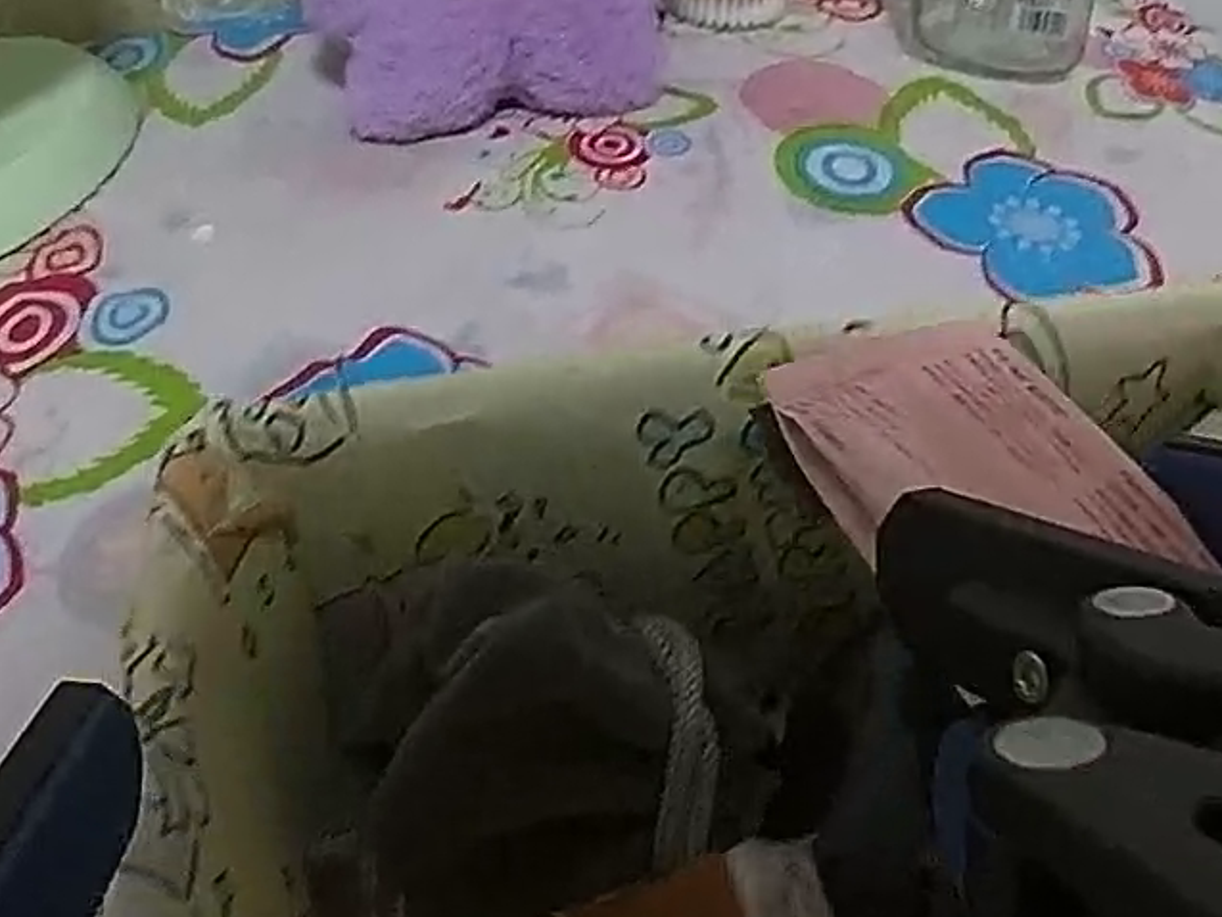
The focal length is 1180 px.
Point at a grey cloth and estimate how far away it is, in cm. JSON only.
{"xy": [555, 743], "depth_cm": 15.3}
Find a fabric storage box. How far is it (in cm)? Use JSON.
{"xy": [630, 467], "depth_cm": 17.9}
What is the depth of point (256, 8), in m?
0.51
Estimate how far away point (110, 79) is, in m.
0.44
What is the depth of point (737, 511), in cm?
18.7
